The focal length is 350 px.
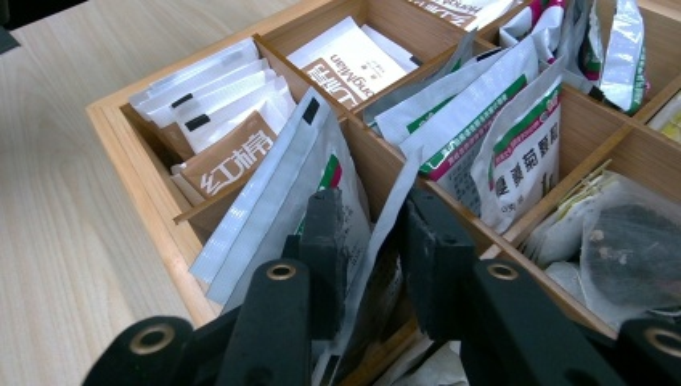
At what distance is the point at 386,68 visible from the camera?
0.179 m

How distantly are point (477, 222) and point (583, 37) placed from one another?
0.098 m

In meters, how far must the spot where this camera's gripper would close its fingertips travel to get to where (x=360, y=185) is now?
0.023

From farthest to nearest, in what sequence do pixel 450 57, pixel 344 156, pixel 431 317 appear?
pixel 450 57 → pixel 344 156 → pixel 431 317

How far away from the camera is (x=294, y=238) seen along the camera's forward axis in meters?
0.093

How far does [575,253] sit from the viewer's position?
128mm

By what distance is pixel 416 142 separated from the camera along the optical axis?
0.360ft

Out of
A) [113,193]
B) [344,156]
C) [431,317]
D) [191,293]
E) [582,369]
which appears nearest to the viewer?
[582,369]

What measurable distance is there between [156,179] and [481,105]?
4.54 inches

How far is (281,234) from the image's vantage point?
9.7cm

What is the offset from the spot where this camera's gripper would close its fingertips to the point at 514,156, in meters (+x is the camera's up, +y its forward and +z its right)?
(0.019, 0.006, 0.051)

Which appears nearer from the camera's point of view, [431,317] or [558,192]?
[431,317]

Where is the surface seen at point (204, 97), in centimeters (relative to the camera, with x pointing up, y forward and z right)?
(4.2, 15.3, -5.9)

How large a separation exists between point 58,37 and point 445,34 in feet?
1.144

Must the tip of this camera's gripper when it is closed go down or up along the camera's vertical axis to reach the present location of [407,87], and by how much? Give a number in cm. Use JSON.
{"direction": "up", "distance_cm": 4.5}

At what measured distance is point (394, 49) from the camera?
18.6 cm

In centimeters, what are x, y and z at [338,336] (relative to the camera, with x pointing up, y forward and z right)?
(-3.3, 7.9, 0.0)

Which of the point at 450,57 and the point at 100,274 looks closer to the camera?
the point at 450,57

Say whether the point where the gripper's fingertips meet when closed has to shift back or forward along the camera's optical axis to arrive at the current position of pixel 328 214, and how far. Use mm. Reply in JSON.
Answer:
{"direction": "back", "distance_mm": 34}

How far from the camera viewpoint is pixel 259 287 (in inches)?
2.44

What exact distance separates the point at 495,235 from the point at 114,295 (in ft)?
0.600

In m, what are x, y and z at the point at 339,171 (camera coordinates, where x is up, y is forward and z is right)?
(0.007, 0.116, 0.000)

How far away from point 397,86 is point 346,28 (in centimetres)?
7.0

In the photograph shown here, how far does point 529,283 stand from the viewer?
2.42 inches

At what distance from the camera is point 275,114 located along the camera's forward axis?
15.6 cm

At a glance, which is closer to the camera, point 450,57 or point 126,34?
point 450,57

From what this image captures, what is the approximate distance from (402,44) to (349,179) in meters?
0.104
